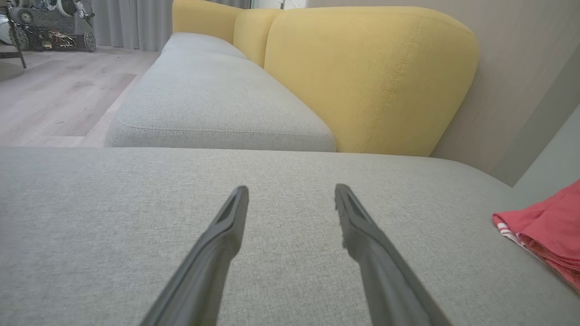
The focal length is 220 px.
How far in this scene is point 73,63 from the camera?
5.932ft

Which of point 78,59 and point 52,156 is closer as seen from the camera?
point 52,156

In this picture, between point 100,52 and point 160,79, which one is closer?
point 160,79

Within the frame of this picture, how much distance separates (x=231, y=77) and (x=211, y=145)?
39.8 cm

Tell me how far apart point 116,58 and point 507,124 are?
9.993 feet

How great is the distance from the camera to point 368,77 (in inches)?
22.37

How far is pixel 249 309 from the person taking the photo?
15.0 centimetres

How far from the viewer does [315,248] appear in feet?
0.661

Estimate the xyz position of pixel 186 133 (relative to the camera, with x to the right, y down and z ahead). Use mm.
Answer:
(-218, -83, 462)

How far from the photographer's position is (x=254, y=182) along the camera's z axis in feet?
0.897

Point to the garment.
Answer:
[543, 231]

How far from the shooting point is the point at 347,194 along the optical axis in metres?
0.093

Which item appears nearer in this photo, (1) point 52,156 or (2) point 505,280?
(2) point 505,280

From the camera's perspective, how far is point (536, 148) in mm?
620

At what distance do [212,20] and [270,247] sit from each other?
8.940 feet

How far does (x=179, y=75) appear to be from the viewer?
26.89 inches

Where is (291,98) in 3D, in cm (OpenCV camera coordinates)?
(0.3, -25.6, 76.3)

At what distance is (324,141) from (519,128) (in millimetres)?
490
